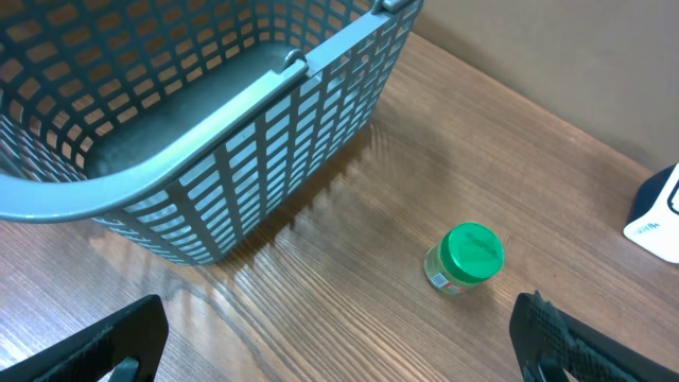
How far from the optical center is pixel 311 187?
1.615ft

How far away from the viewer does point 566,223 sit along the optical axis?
515 mm

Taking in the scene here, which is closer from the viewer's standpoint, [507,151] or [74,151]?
[74,151]

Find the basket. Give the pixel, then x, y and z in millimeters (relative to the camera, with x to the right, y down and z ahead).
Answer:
[212,126], at (-69, -35, 186)

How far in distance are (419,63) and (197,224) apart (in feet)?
1.746

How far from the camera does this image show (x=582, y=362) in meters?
0.068

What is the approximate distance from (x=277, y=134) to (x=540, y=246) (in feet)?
1.375

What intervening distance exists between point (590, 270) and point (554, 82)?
0.328m

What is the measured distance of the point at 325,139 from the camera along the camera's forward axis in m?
0.390

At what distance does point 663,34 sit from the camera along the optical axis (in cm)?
47.1

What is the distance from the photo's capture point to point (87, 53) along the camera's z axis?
383mm

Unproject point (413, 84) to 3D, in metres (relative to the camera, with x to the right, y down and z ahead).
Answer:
(0.131, -0.194, 0.620)

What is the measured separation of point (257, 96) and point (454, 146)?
16.97 inches

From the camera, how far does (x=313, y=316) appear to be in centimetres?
40.7

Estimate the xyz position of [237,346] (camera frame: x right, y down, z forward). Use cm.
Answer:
(-11.5, 17.2, 38.2)

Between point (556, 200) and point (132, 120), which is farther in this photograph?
point (556, 200)

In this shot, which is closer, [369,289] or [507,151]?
[369,289]

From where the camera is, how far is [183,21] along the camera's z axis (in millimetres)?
456
